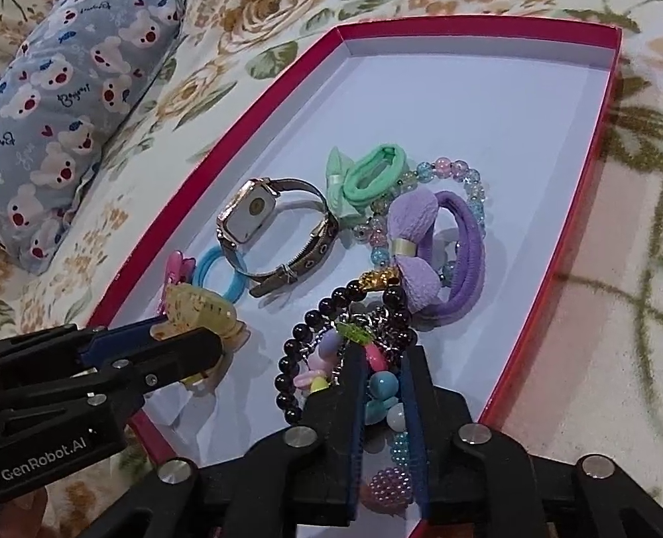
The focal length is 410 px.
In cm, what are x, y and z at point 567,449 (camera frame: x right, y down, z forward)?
(6.7, 5.4, 9.6)

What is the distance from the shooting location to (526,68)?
0.196 meters

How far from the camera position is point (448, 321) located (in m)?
0.145

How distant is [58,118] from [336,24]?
440 mm

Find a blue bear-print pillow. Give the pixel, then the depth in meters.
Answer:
(67, 107), 0.498 meters

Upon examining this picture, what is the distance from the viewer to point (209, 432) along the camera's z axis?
16.8 centimetres

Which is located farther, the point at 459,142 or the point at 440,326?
the point at 459,142

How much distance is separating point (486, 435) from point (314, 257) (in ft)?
0.410

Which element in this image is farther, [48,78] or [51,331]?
[48,78]

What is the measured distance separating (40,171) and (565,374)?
2.139 ft

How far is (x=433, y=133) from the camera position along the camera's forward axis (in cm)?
20.2

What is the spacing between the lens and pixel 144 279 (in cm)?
23.6

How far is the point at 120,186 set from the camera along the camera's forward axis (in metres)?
0.450

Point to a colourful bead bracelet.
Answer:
(385, 393)

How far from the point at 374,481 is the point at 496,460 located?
0.063m

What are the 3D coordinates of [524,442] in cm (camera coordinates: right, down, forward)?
(5.7, 5.3, 10.5)

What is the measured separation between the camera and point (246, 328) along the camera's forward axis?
18.8 centimetres

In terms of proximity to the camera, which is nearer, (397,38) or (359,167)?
(359,167)

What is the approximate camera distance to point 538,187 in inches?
6.11
